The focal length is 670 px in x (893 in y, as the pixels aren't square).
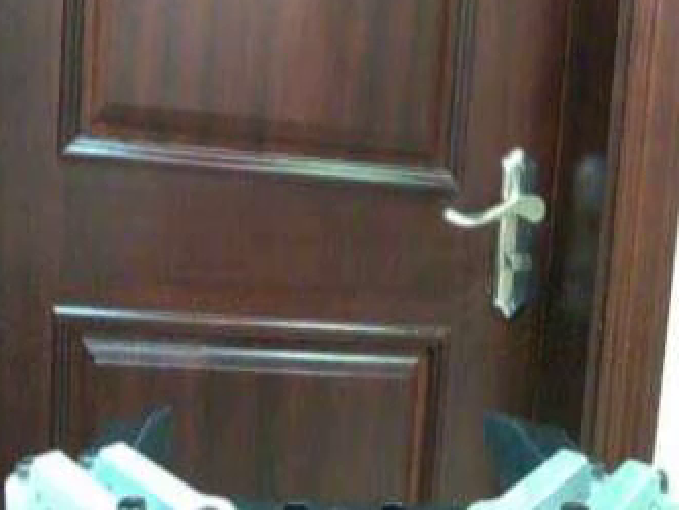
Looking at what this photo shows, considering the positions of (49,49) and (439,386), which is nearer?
(49,49)

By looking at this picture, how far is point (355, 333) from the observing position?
0.77 m

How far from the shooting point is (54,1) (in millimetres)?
670

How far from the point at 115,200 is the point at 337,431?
32.0 centimetres

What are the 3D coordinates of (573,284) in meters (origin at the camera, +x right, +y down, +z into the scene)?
(0.264, 0.023, 0.767)

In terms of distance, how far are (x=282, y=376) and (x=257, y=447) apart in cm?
6.8

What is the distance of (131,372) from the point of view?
73.0 centimetres

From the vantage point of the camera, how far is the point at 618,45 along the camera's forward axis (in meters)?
0.71

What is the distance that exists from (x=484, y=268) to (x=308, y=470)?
27.1 cm

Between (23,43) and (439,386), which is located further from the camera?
(439,386)

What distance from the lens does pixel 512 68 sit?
780 mm

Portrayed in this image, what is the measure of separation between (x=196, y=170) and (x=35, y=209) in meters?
0.17

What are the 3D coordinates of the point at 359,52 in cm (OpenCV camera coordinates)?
(2.3, -17.3, 74.3)

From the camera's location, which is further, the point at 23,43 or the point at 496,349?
the point at 496,349

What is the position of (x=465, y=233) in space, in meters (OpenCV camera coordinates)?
(0.148, -0.021, 0.788)

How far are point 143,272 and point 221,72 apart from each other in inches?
7.30

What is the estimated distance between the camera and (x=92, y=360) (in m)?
0.72

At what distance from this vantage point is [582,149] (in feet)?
2.50

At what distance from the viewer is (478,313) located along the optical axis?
2.629ft

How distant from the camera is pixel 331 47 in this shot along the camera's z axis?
736 millimetres

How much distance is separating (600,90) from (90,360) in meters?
0.60
